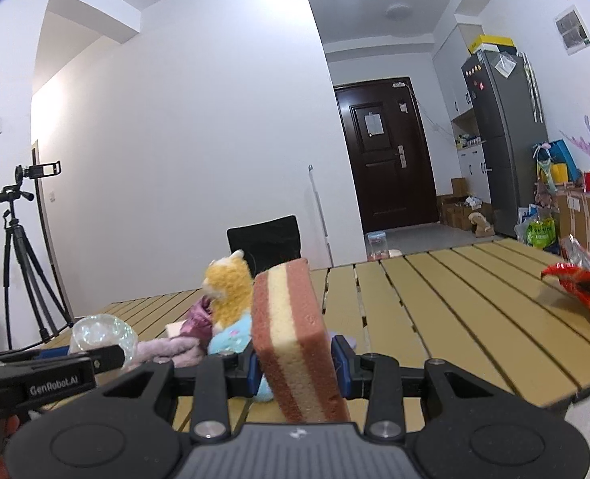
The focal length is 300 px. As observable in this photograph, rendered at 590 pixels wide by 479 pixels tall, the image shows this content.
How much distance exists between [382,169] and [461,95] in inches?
60.06

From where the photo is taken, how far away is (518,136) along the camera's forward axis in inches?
76.46

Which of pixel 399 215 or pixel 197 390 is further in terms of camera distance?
pixel 399 215

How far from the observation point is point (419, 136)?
12.264ft

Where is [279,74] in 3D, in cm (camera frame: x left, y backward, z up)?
(10.6, -175.5, 109.4)

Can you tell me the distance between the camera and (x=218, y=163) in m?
1.902

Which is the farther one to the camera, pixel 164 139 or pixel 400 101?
pixel 400 101

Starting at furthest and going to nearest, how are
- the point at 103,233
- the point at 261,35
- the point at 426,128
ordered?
the point at 426,128
the point at 103,233
the point at 261,35

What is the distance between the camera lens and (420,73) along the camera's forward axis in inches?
140.50

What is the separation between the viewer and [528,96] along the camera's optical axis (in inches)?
72.99

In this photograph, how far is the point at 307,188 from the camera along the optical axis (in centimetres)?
184.1

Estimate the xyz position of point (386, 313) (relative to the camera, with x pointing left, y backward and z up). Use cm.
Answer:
(-12.6, -38.9, -10.0)

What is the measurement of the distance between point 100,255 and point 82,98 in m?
1.492

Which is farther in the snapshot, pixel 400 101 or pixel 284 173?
pixel 400 101

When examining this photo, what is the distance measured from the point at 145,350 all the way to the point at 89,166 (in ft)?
8.208

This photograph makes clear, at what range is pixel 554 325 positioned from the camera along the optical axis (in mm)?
227

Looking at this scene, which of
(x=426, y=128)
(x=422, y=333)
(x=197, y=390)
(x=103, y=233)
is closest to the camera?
(x=197, y=390)

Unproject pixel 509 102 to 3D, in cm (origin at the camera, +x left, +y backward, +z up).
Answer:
(-185.0, -191.1, 126.4)

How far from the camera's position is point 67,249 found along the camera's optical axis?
2.245 meters

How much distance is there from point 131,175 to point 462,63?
3615 mm

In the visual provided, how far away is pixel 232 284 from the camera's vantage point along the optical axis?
314 millimetres

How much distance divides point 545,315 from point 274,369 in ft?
1.116

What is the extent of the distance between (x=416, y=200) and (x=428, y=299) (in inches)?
150.50
